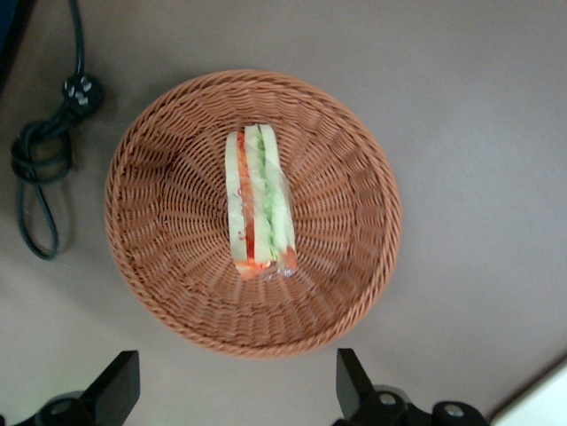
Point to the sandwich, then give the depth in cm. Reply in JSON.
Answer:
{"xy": [259, 202], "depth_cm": 28.5}

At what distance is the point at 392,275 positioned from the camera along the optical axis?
1.300 feet

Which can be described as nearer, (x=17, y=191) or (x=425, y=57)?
(x=425, y=57)

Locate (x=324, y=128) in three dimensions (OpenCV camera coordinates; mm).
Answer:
(37, -84, 326)

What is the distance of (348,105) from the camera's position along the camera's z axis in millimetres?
350

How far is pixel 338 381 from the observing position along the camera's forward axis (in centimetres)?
14.3

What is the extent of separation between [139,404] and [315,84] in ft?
1.572

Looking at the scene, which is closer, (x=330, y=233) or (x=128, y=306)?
(x=330, y=233)

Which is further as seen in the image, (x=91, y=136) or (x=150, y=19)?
(x=91, y=136)

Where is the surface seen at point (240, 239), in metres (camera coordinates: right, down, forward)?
(-0.035, 0.017, 0.268)

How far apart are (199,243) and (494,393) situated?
1.339ft

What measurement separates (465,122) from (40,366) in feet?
2.021

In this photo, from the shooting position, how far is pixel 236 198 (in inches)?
11.45

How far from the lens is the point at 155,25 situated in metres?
0.345

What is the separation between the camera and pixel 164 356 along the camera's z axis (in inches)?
17.85

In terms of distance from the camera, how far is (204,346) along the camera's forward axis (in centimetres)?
37.3

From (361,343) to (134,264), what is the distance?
283 millimetres

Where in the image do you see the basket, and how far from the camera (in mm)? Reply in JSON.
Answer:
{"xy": [354, 266], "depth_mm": 366}

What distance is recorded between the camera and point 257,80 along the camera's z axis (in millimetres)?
299
